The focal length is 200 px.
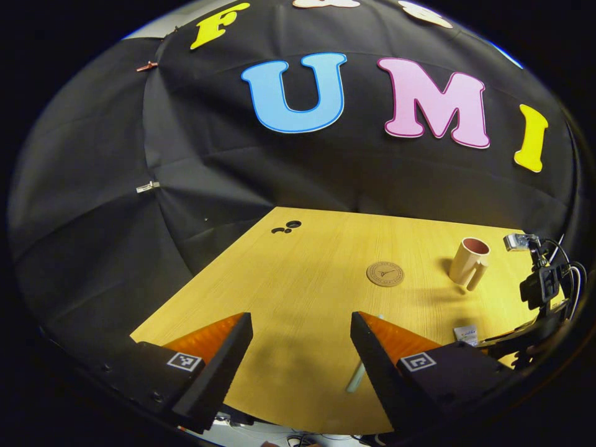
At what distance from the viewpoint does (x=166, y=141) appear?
58.1 cm

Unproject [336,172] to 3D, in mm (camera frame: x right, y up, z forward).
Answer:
(123, 184, 606)

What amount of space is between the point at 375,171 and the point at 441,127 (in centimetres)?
27.4

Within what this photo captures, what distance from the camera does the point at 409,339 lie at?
0.088 meters

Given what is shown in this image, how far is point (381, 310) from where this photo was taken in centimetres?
31.8

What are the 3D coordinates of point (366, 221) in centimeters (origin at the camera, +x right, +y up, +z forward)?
(23.5, 0.9, 65.4)

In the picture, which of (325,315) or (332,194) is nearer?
(325,315)

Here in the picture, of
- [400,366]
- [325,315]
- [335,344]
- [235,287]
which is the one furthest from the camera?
[235,287]

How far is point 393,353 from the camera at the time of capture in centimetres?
7.8

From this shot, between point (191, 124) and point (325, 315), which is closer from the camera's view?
point (325, 315)

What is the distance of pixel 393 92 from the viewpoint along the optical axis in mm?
388

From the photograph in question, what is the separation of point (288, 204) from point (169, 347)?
0.682 meters

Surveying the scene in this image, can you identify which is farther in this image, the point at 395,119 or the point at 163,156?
the point at 163,156

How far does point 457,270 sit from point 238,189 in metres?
0.752

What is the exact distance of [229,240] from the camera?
785 millimetres

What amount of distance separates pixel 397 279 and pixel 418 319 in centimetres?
12.3

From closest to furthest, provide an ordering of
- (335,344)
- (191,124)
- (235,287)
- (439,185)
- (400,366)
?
1. (400,366)
2. (335,344)
3. (235,287)
4. (439,185)
5. (191,124)

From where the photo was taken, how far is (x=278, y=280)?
1.399 ft

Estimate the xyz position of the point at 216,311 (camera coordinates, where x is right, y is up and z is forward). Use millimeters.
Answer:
(-166, -201, 344)

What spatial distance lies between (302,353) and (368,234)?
1.396ft

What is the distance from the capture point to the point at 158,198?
0.622 metres

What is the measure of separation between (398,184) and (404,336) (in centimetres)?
57.5

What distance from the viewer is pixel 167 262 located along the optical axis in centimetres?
66.5
